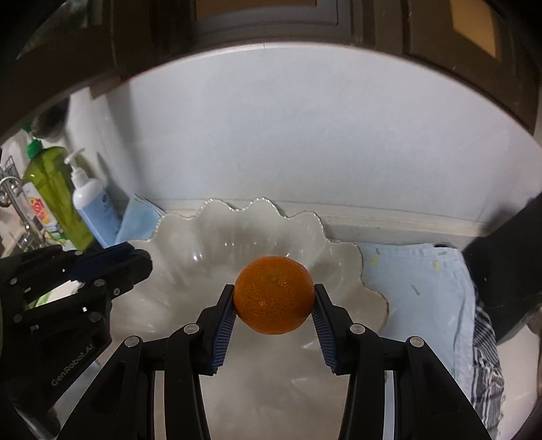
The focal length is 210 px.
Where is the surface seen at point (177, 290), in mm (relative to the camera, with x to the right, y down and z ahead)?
(-118, 70, 229)

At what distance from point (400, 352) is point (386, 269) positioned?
200 mm

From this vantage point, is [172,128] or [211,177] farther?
[211,177]

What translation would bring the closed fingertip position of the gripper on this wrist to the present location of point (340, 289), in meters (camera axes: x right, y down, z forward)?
(0.062, 0.017, 0.058)

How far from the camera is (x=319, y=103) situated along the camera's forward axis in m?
0.169

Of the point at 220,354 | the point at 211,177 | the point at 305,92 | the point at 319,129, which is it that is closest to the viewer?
the point at 220,354

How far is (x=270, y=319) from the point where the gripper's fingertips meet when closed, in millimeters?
35

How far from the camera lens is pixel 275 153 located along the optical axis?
217mm

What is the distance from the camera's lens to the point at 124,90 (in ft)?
0.521

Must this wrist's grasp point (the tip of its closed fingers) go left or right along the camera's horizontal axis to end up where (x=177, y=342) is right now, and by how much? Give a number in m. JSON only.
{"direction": "left", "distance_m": 0.038}

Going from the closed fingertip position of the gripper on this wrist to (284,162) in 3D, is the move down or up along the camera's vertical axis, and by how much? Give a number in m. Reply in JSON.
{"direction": "up", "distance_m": 0.115}

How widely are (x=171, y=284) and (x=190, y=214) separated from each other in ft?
0.349

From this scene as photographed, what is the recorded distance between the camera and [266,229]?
24.6 cm

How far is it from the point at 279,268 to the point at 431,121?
0.720 ft

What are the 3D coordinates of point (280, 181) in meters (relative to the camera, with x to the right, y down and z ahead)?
(0.008, -0.061, 0.242)

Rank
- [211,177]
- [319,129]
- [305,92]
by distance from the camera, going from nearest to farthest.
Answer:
[305,92], [319,129], [211,177]

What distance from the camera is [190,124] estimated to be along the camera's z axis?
0.648ft

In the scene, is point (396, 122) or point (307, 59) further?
point (396, 122)

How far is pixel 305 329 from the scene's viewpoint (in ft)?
0.624

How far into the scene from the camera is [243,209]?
0.828ft

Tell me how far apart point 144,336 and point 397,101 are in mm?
363

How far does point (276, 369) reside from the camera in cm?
16.6

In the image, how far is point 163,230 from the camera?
23.3 centimetres

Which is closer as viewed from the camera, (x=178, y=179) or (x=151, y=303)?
(x=151, y=303)

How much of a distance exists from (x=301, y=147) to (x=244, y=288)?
164mm

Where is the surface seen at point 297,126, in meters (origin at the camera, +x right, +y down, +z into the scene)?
(0.024, -0.108, 0.191)

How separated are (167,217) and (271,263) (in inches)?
7.26
